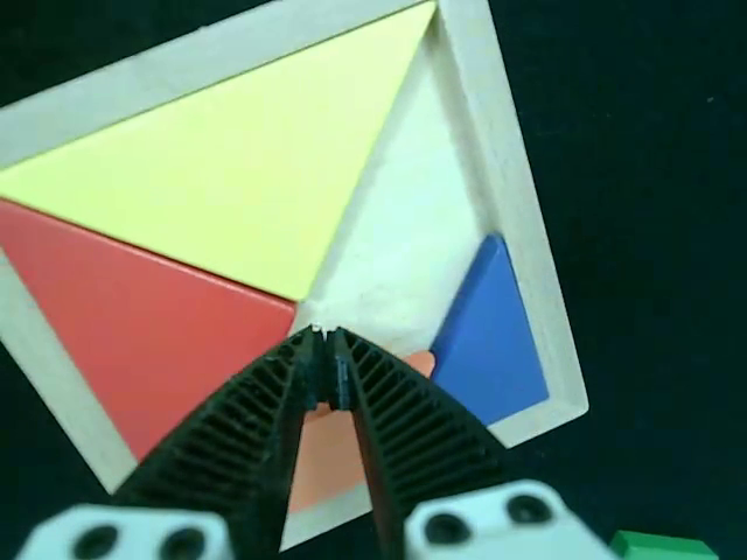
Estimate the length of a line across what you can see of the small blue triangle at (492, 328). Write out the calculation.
Physical span: about 2.7 cm
Edge pixels: (432, 346), (527, 319)
Span in the image = sqrt((527 - 432)^2 + (346 - 319)^2) = 99 px
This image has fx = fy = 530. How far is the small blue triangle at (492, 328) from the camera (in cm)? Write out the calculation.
Depth = focal length * physical span / span in the image = 530 * 2.7 / 99 = 14.5 cm
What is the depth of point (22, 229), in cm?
11.5
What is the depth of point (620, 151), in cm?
14.0
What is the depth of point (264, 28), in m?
0.115
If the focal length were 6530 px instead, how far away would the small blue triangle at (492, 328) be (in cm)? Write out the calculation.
Depth = focal length * physical span / span in the image = 6530 * 2.7 / 99 = 178.1 cm
